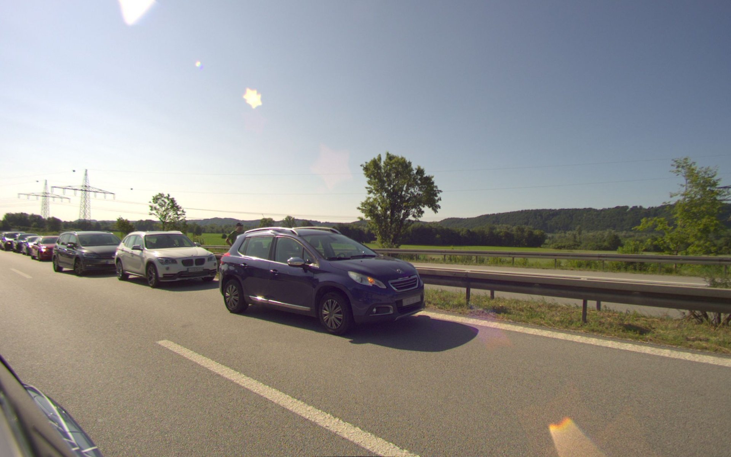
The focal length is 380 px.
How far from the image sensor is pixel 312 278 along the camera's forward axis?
223 inches

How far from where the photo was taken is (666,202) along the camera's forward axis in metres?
19.0

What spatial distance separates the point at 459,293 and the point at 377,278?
4.49 metres

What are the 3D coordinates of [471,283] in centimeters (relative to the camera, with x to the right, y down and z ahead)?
(204, 101, 691)

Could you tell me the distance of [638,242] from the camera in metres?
18.5

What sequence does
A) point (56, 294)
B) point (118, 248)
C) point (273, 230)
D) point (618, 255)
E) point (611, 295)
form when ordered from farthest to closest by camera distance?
point (618, 255) → point (118, 248) → point (56, 294) → point (273, 230) → point (611, 295)

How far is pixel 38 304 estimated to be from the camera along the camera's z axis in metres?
8.21

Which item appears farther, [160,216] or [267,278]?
[160,216]

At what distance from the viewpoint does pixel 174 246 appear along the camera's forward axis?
11.7 metres

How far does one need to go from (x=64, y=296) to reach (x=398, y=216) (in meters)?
23.8

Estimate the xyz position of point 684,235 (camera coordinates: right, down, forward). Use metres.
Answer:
(15.36, 0.36, 17.98)

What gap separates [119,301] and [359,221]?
23.4 metres

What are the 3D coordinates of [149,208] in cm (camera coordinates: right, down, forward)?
(-3525, -306, 6358)

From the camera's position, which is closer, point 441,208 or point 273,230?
point 273,230

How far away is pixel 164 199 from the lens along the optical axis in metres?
64.4

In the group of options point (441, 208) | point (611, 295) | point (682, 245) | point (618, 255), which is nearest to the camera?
point (611, 295)

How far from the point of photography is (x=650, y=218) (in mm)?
19655

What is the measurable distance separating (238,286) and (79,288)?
7065mm

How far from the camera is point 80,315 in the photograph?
7050 millimetres

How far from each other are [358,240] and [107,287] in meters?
8.22

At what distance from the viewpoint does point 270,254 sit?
284 inches

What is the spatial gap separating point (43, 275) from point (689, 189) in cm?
2872

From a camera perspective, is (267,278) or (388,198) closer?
(267,278)
